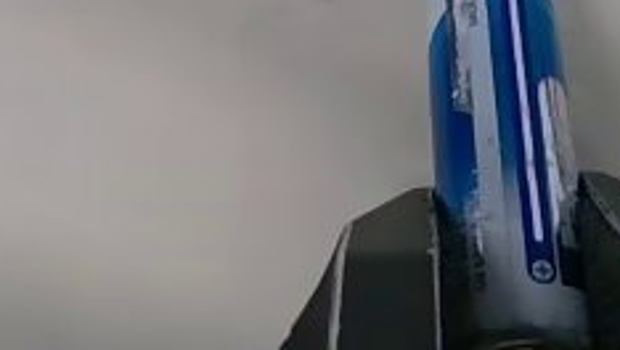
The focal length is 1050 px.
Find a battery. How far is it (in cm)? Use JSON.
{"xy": [496, 67], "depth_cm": 10.4}
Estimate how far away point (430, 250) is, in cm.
8.3
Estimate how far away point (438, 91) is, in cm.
10.7
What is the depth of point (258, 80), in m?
0.121
